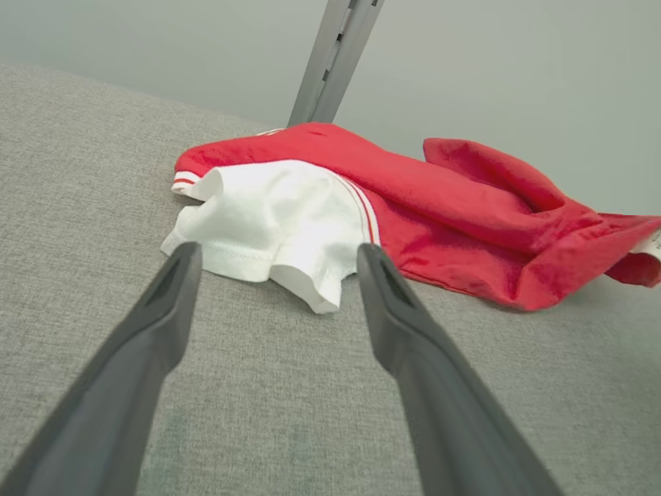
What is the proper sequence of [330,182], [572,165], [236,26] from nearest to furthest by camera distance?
1. [330,182]
2. [236,26]
3. [572,165]

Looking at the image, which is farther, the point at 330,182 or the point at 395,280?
the point at 330,182

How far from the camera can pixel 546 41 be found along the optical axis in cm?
66.8

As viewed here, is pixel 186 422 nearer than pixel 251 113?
Yes

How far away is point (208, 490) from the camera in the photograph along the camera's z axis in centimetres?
13.2

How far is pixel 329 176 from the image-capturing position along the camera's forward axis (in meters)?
0.214

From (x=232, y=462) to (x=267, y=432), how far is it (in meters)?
0.018

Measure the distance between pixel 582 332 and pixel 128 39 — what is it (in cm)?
65.1

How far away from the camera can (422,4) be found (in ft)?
1.944

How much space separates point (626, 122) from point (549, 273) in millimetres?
723

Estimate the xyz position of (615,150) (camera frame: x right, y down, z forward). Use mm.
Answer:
(570, -198, 848)

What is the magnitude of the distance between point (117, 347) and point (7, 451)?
9.6 centimetres

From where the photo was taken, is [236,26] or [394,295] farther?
[236,26]

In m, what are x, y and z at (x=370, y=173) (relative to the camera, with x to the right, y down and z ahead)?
(0.026, -0.049, 0.259)

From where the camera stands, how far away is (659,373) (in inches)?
11.40

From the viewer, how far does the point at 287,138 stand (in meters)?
0.265

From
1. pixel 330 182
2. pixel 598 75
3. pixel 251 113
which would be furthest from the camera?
pixel 598 75

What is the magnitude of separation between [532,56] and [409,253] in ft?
1.987

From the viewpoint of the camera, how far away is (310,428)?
162 mm

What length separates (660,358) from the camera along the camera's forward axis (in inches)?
12.03

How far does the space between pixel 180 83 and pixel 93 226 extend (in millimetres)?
496

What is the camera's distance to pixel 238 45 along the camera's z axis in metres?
0.574

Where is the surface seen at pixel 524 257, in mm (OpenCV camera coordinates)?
(133, 6, 289)
